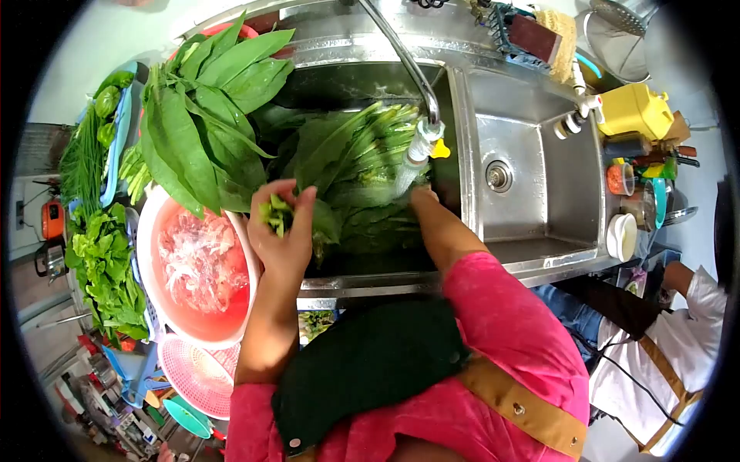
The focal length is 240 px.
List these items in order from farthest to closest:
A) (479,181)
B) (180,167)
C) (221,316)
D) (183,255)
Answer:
1. (479,181)
2. (221,316)
3. (183,255)
4. (180,167)

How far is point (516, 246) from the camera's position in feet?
2.44

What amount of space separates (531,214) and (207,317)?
100.8 centimetres

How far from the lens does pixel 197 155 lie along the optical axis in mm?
226

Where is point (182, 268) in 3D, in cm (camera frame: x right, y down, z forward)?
(-35.8, 6.2, 33.7)

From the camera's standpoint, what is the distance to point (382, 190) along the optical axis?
66.3 cm

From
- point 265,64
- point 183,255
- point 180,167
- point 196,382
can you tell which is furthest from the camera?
point 196,382

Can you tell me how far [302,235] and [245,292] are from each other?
22.5cm

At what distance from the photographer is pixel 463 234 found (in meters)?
0.35

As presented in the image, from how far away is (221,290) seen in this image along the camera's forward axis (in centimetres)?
36.5

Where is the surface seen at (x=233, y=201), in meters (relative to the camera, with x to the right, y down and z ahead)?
(-0.185, -0.045, 0.273)

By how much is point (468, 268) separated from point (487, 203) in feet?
1.76

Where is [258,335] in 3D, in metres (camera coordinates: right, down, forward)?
(-0.148, 0.130, 0.261)

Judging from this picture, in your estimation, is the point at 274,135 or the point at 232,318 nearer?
the point at 232,318

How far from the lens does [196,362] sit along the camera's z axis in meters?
0.53

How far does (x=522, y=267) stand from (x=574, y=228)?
18.40 inches

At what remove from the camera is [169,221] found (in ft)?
1.10

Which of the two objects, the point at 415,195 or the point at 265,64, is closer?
the point at 265,64

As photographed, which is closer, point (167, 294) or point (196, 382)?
point (167, 294)

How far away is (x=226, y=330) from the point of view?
0.37m

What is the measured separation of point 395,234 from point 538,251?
57.1cm

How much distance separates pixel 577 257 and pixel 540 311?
0.48 m

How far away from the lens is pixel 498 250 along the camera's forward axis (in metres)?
0.73
